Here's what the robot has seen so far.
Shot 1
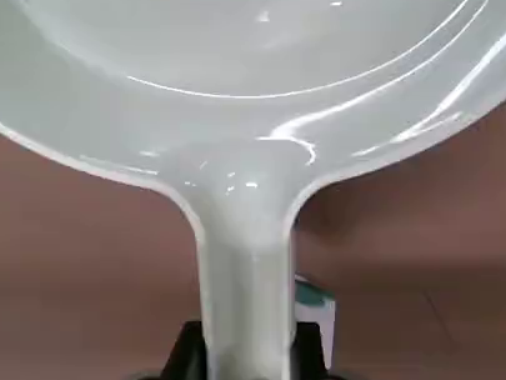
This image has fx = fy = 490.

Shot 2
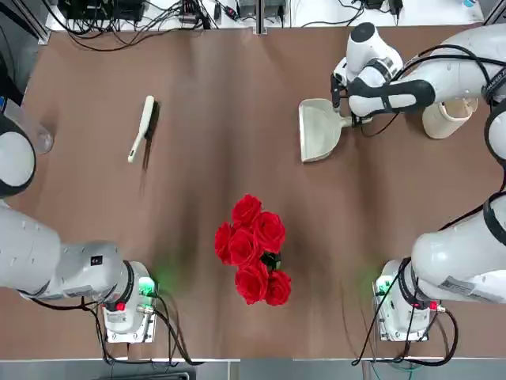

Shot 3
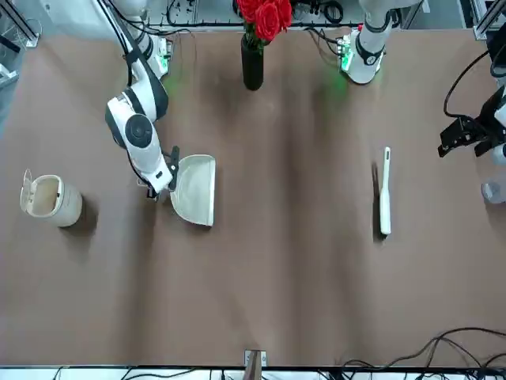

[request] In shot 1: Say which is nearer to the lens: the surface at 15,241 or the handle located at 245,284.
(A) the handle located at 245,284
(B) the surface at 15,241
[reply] (A) the handle located at 245,284
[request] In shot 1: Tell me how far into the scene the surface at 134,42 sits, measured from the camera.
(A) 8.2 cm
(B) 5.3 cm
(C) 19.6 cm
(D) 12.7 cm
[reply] (C) 19.6 cm
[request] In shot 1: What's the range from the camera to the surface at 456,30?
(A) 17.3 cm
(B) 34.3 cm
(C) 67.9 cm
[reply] (A) 17.3 cm
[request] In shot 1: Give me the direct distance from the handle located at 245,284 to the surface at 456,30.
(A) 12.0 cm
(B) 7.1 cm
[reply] (A) 12.0 cm
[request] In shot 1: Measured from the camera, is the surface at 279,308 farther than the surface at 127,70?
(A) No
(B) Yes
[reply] (A) No
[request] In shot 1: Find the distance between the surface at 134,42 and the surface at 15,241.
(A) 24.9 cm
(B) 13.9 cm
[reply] (B) 13.9 cm
